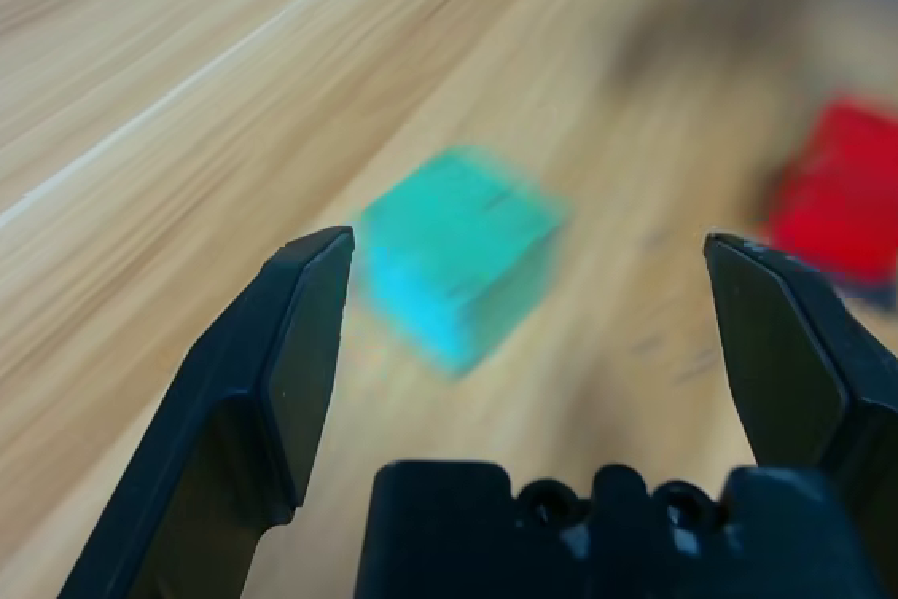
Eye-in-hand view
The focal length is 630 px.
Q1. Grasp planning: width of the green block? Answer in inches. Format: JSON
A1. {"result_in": 2.2}

